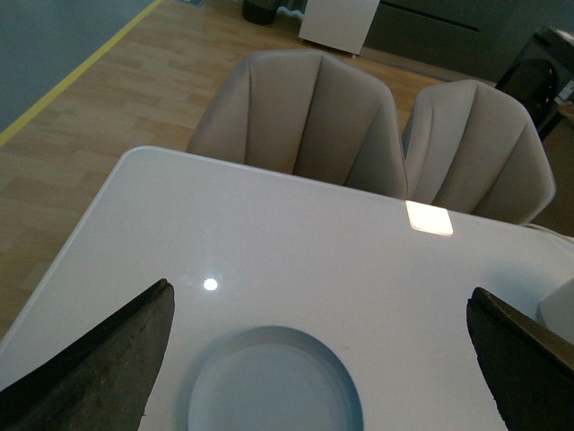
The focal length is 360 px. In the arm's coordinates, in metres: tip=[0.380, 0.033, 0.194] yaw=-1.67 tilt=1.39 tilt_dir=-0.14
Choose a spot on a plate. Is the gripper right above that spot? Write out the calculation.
Plate: at (273, 382)
Where the gripper would land: below the image
Offset right in the image ≈ 0.058 m
Offset up in the image ≈ 0.137 m
Image right, in the arm's axes = (cos(yaw), sin(yaw)) = (cos(-1.67), sin(-1.67)) = (-0.099, -0.995)
Image up, in the arm's axes = (-sin(yaw), cos(yaw)) = (0.995, -0.099)
Move = offset right * image right + offset up * image up = 0.058 * (-0.099, -0.995) + 0.137 * (0.995, -0.099) = (0.131, -0.071) m
New position = tip + move = (0.380, 0.033) + (0.131, -0.071) = (0.511, -0.038) m
Distance to move = sqrt(0.131^2 + (-0.071)^2) = 0.149 m
Lined up (within 0.02 m)? 0.149 >= 0.02, so no
